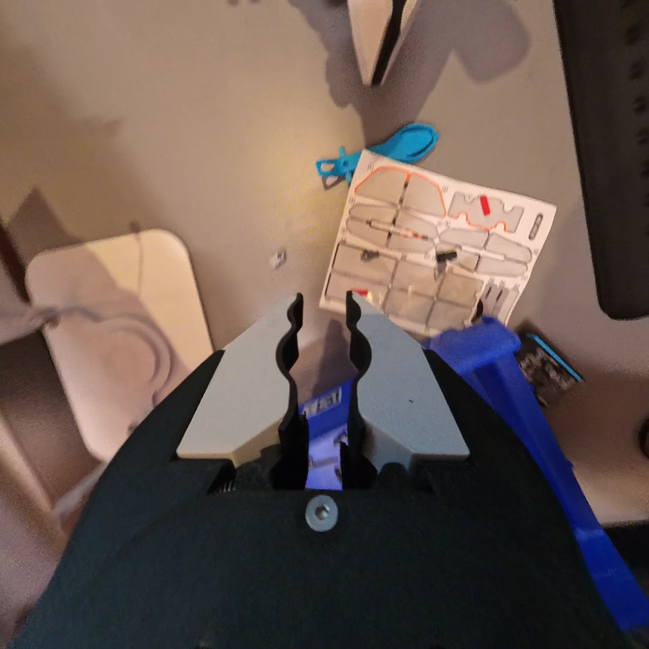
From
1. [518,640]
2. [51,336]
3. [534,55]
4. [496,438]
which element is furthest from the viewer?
[51,336]

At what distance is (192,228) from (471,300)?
26.0 centimetres

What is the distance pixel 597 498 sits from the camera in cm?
27.0

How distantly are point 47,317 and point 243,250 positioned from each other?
7.32 inches

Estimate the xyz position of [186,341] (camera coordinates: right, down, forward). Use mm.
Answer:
(-135, 17, 267)

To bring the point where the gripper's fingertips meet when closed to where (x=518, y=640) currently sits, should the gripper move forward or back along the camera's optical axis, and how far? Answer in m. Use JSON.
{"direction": "back", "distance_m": 0.115}

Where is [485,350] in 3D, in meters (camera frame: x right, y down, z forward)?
(0.092, 0.015, 0.155)

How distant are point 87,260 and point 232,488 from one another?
298mm

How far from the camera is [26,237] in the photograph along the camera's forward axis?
0.261 meters

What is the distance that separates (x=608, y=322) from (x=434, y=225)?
175 millimetres

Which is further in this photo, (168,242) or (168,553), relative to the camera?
(168,242)

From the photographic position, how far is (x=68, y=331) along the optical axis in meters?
0.270

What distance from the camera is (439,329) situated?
24.9cm

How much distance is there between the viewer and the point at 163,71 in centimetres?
22.5

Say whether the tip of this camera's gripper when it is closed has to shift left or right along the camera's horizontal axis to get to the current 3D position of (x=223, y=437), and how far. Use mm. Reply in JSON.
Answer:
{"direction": "left", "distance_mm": 25}

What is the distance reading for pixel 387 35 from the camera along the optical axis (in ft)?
0.449

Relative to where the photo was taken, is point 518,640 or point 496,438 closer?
point 518,640

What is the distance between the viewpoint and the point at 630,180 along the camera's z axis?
20.0 cm

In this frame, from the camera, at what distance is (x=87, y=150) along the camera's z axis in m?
0.241

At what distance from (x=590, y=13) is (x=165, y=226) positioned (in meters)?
0.356

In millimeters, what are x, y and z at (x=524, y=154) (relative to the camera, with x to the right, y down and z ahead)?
(160, -136, 218)

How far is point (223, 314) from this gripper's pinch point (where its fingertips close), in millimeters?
148

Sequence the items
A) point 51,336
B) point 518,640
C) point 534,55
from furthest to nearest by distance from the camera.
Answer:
point 51,336 → point 534,55 → point 518,640

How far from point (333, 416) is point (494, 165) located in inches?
9.30

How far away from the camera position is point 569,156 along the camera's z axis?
0.216m

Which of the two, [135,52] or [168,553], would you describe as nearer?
[168,553]

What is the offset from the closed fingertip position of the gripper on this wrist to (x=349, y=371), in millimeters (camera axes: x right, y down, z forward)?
(24, 61, 113)
